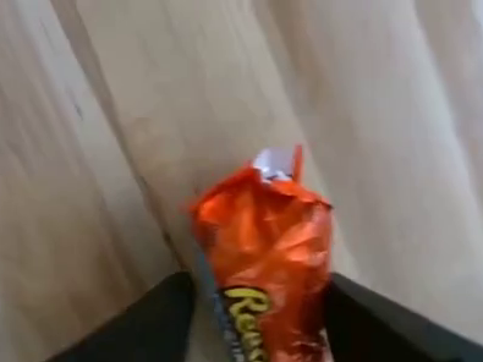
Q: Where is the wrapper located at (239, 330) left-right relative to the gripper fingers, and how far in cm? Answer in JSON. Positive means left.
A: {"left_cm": 0.7}
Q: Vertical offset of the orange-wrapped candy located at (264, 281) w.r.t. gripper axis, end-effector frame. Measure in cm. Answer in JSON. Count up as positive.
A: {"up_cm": 1.6}
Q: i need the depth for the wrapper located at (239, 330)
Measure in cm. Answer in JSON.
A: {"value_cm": 8.3}
